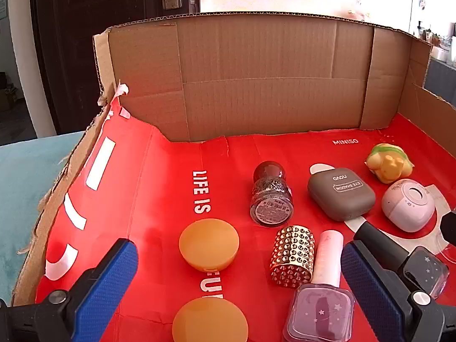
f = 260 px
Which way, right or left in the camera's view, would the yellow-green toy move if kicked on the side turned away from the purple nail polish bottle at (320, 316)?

Left

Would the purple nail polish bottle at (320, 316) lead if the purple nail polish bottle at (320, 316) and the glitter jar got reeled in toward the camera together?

Yes

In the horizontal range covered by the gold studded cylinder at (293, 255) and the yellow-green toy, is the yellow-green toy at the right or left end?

Right

